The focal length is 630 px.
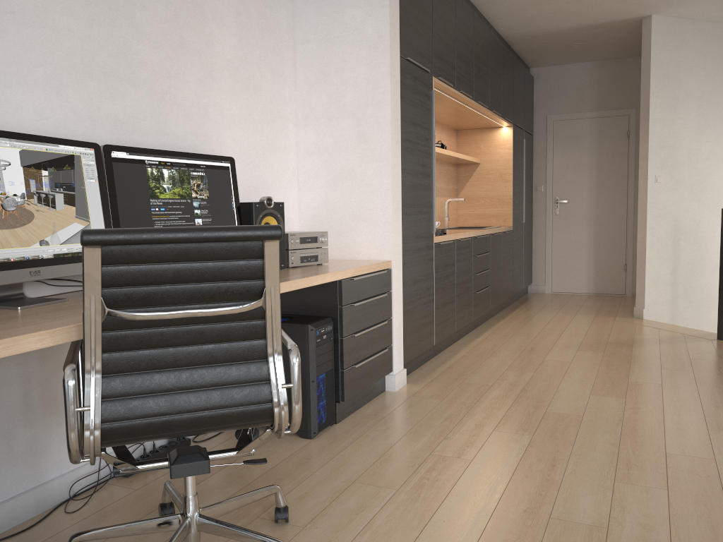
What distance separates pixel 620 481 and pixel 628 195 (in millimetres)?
5495

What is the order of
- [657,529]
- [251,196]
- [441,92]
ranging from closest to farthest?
[657,529] < [251,196] < [441,92]

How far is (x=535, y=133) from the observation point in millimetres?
7526

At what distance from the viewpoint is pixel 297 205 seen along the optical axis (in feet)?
12.2

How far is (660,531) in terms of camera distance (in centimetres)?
198

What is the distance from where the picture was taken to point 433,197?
163 inches

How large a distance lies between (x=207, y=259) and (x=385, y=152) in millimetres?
2080

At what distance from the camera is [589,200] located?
734 cm

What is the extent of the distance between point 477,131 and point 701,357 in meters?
3.30

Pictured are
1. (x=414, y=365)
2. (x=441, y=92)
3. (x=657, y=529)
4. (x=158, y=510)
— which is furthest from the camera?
(x=441, y=92)

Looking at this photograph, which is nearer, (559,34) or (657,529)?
(657,529)

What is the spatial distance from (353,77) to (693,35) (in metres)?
3.88

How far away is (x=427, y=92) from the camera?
3988mm

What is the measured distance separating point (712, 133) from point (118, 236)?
19.6 feet

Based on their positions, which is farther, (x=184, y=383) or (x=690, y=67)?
(x=690, y=67)

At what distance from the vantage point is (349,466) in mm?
2520

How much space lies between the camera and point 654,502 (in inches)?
85.5

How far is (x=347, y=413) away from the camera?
10.3ft

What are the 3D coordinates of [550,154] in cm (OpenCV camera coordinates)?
(225, -139, 747)

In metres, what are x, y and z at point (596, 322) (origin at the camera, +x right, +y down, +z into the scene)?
(2.12, 0.46, 5.63)

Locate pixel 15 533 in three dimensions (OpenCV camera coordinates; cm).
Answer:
(-112, 85, 202)

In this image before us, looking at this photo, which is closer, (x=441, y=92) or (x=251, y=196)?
(x=251, y=196)

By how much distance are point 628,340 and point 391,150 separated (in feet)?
8.62
